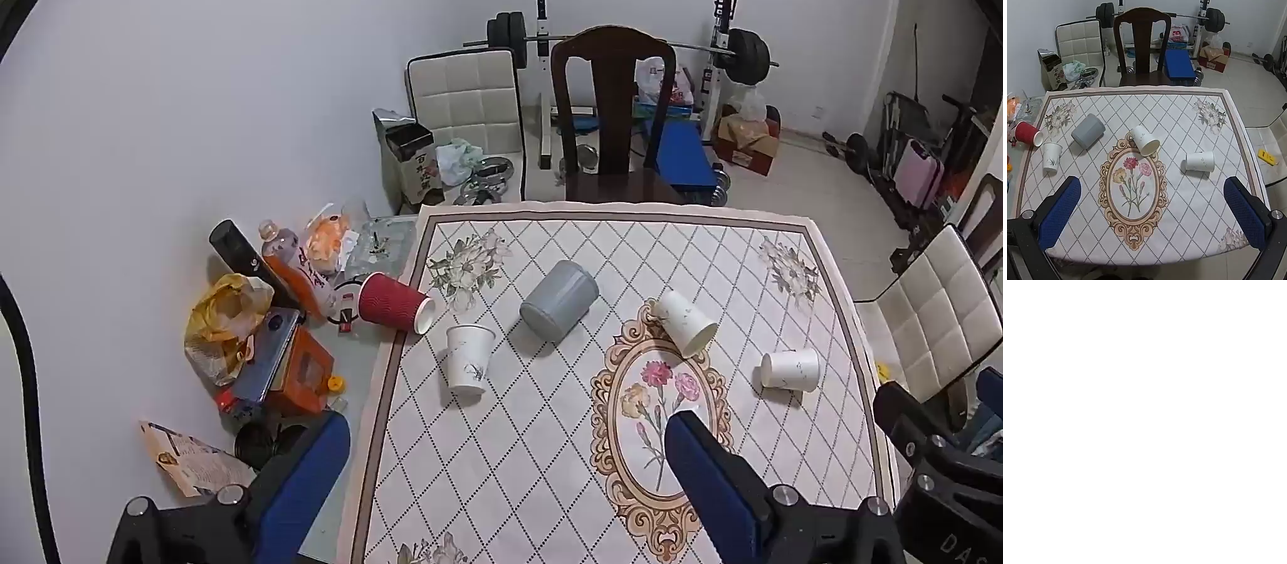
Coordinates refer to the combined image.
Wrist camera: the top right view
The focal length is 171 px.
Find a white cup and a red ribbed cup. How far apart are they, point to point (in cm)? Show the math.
White cup: at (1145, 140), depth ≈ 53.1 cm
Red ribbed cup: at (1029, 133), depth ≈ 52.3 cm
Gap in the image plane ≈ 44.5 cm
Depth gap = 53.1 - 52.3 = 0.8 cm
Straight-line distance = sqrt(gap in the image plane^2 + depth gap^2) = sqrt(44.5^2 + 0.8^2) = 44.5 cm
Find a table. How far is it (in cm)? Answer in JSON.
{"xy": [1209, 217], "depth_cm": 45.4}
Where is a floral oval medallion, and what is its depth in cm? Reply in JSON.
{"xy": [1133, 190], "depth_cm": 50.2}
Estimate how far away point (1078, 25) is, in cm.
111.2
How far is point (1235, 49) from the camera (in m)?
2.38
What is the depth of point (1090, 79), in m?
1.25
